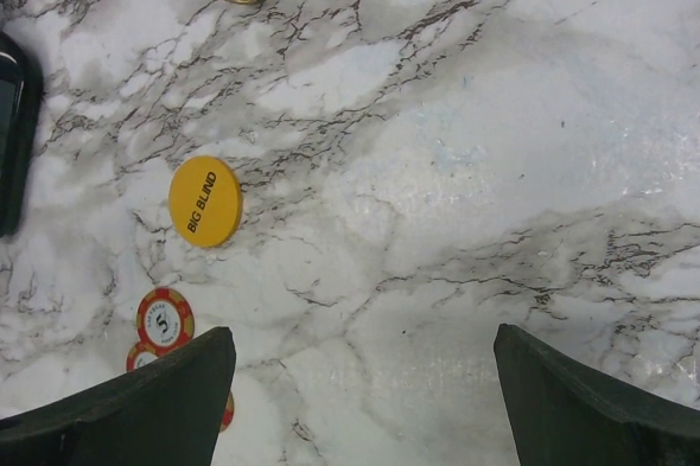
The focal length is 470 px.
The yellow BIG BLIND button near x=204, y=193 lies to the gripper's left.
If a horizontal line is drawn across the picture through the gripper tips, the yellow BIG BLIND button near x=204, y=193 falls above it.
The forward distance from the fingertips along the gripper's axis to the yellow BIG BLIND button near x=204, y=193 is 0.110 metres.
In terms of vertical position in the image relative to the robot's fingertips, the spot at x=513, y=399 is further down.
